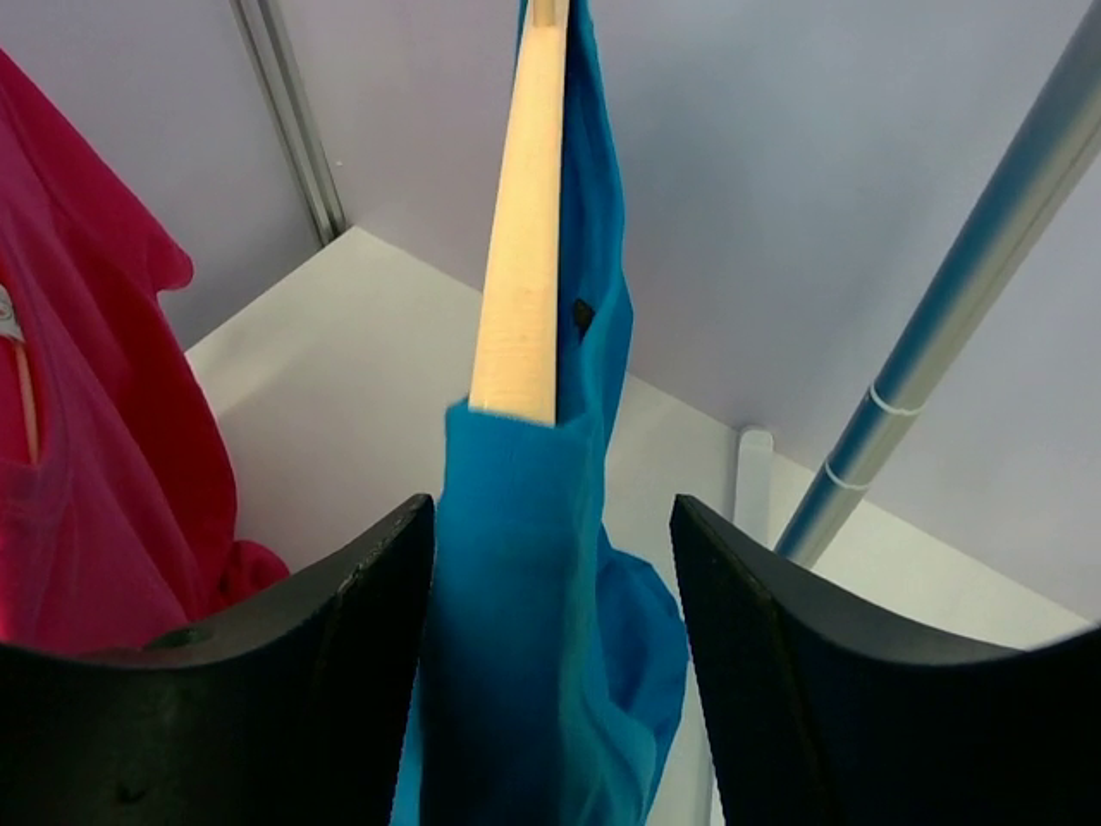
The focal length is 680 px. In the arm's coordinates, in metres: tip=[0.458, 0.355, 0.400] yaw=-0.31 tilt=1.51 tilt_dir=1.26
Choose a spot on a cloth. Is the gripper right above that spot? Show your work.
Cloth: at (121, 551)
Going straight down, the gripper lands at: (549, 508)
Gap right in the image ≈ -0.197 m
Gap up in the image ≈ 0.061 m (as if seen from straight overhead; perspective puts the point's pixel below the landing spot)
Image right, in the arm's axes = (cos(yaw), sin(yaw)) = (cos(-0.31), sin(-0.31)) = (0.952, -0.305)
Image up, in the arm's axes = (-sin(yaw), cos(yaw)) = (0.305, 0.952)
Move = gap right × image right + gap up × image up = -0.197 × (0.952, -0.305) + 0.061 × (0.305, 0.952) = (-0.169, 0.118) m
Goal = tip + move = (0.458, 0.355) + (-0.169, 0.118) = (0.289, 0.473) m
Length of the move = √((-0.169)² + 0.118²) = 0.206 m
Lined up (within 0.02 m)? 0.206 ≥ 0.02, so no
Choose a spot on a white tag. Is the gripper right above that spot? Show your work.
White tag: at (9, 326)
Going straight down, the gripper lands at: (549, 508)
Gap right in the image ≈ -0.222 m
Gap up in the image ≈ 0.121 m
Image right, in the arm's axes = (cos(yaw), sin(yaw)) = (cos(-0.31), sin(-0.31)) = (0.952, -0.305)
Image up, in the arm's axes = (-sin(yaw), cos(yaw)) = (0.305, 0.952)
Move = gap right × image right + gap up × image up = -0.222 × (0.952, -0.305) + 0.121 × (0.305, 0.952) = (-0.174, 0.183) m
Goal = tip + move = (0.458, 0.355) + (-0.174, 0.183) = (0.284, 0.538) m
Length of the move = √((-0.174)² + 0.183²) = 0.253 m
Lined up (within 0.02 m)? 0.253 ≥ 0.02, so no
